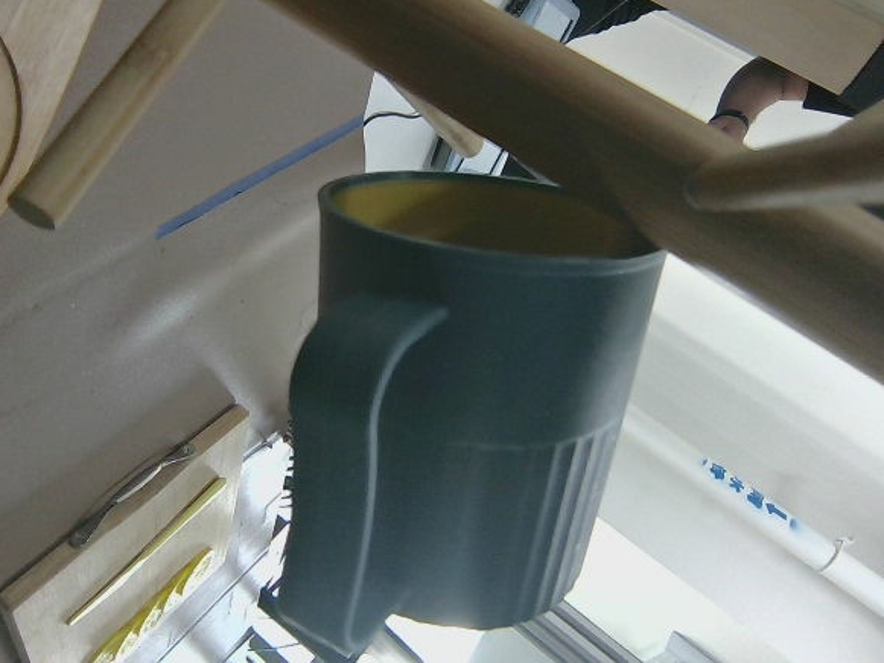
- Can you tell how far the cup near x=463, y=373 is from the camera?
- ~135 millimeters
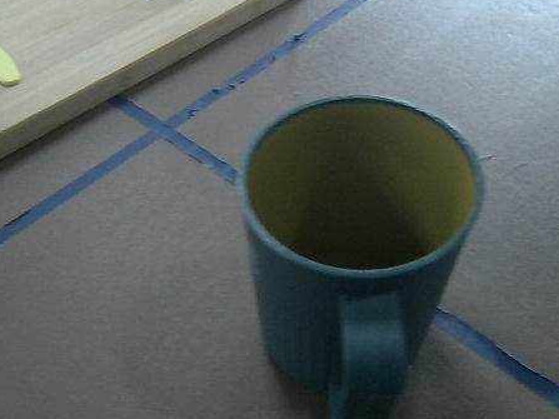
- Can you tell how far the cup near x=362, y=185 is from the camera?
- ~250 millimeters
